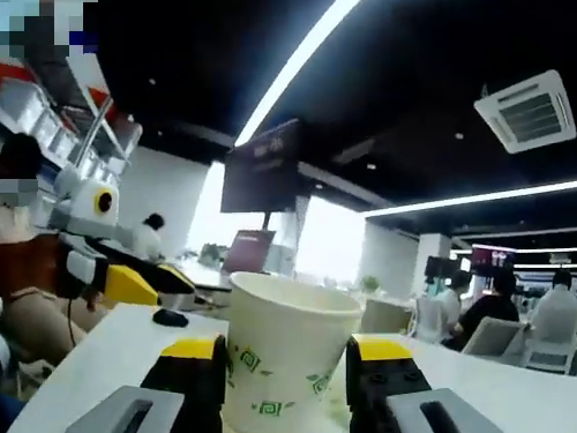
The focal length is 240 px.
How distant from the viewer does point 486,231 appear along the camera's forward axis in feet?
15.15

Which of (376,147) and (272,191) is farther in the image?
(376,147)

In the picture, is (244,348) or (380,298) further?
(380,298)

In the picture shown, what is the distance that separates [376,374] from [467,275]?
2.67 m

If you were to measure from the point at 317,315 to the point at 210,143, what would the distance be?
4.62 meters

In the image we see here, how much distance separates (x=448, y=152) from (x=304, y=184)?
124.30 inches

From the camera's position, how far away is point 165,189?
4.32m

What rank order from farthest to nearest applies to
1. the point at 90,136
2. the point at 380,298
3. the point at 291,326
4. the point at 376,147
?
1. the point at 380,298
2. the point at 376,147
3. the point at 90,136
4. the point at 291,326

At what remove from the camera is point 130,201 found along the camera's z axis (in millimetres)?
3998

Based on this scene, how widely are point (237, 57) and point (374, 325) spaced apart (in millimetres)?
4303

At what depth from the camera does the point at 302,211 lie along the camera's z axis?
534.9 cm

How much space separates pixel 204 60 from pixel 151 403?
2915mm

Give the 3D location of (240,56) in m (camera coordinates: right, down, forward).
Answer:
(-0.481, -1.659, 2.090)

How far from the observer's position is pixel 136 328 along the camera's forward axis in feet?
1.40

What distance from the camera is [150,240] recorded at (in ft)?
8.37

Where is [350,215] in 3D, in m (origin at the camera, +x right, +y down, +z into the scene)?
(1.492, -0.036, 5.786)

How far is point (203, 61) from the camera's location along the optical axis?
7.204 feet

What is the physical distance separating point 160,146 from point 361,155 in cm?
381.5

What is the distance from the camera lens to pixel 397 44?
152.8cm

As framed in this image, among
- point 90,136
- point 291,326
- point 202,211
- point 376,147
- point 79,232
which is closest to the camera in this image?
point 291,326

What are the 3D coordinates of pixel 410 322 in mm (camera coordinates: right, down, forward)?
(2216, 1893, 3725)

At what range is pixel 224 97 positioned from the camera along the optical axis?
2842 mm

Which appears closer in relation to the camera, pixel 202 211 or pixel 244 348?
pixel 244 348
